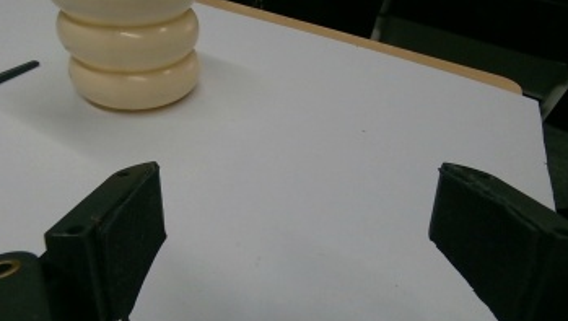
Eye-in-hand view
Prompt: hey which is further back, the holder located at [129, 43] or the point at [67, 196]
Response: the holder located at [129, 43]

Prompt: which one closer to camera, the point at [324, 65] or the point at [484, 136]?
Response: the point at [484, 136]

Prompt: Which one is more distant from the lens: the point at [134, 25] or the point at [401, 77]?
Response: the point at [401, 77]

Prompt: The point at [18, 165] is how far from the camera?
Response: 21.2 cm

Prompt: i need the depth for the point at [367, 119]
Response: 30.2 cm

Prompt: what is distance between the point at [134, 25] and the holder located at [129, 43]
Response: 1.2 cm

Prompt: Roughly how far is the point at [484, 136] from the point at [18, 165] in the actual scene?
Response: 35.0 cm

